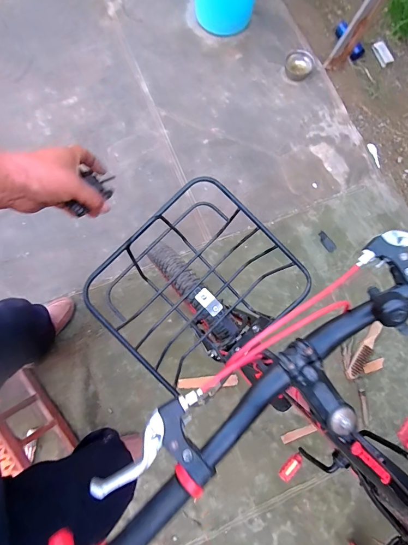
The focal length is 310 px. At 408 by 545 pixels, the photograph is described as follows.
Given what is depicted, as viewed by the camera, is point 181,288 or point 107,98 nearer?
point 181,288

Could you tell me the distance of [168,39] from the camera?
1.409m

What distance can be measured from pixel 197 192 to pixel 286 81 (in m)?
0.670

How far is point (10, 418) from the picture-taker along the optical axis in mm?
948

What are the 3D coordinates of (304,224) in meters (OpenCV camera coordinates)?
(0.392, -0.187, 1.230)

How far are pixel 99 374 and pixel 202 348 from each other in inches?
14.64

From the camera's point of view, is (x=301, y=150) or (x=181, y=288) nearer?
(x=181, y=288)

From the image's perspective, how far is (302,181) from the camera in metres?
1.276

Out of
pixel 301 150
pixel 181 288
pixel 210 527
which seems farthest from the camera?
pixel 301 150

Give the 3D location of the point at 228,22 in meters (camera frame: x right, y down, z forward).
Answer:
(0.101, -1.040, 1.309)

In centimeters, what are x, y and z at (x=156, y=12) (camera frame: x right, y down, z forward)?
(-21.3, -117.0, 141.7)

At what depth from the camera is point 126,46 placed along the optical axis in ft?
4.513

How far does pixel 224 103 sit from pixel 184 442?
4.411 ft

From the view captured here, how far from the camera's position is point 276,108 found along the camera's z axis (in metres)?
1.326

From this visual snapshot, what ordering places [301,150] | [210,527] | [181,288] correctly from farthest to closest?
1. [301,150]
2. [210,527]
3. [181,288]

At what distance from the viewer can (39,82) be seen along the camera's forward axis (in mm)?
1367

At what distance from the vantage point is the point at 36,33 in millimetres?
1419

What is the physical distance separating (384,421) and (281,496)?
42.8cm

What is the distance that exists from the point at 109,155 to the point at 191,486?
1.255 meters

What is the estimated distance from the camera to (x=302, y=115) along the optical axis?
1330mm

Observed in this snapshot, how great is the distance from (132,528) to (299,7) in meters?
1.889

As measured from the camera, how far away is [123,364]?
43.68 inches

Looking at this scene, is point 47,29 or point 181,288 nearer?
point 181,288
